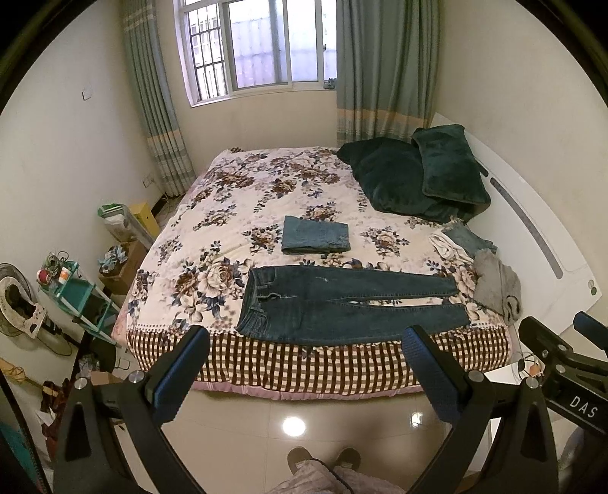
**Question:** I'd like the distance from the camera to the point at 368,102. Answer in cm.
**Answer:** 128.9 cm or so.

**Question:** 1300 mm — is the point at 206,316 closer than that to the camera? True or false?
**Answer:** true

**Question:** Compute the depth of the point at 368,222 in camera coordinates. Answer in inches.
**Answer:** I'd estimate 37.3 in.

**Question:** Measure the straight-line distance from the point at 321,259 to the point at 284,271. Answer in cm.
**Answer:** roughly 14.1 cm

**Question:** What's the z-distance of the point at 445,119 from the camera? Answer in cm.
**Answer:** About 108.8 cm.

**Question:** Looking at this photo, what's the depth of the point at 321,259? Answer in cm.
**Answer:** The depth is 82.0 cm.

